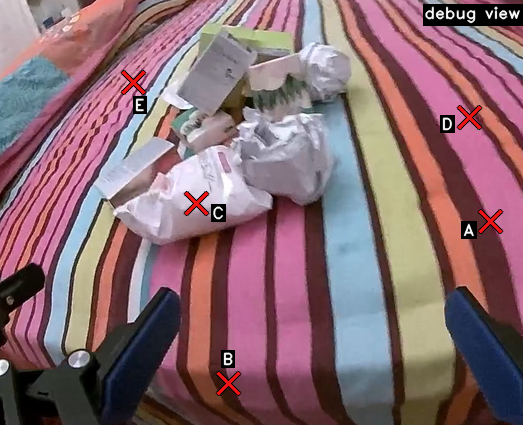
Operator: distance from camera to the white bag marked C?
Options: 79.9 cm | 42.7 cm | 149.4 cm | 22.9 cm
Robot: 22.9 cm
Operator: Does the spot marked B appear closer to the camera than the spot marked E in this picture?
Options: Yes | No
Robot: Yes
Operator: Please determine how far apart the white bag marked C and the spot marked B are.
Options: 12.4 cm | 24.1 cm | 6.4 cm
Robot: 12.4 cm
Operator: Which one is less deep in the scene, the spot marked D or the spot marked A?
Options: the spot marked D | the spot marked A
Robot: the spot marked A
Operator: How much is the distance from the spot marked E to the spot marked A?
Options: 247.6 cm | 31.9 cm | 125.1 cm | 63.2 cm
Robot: 63.2 cm
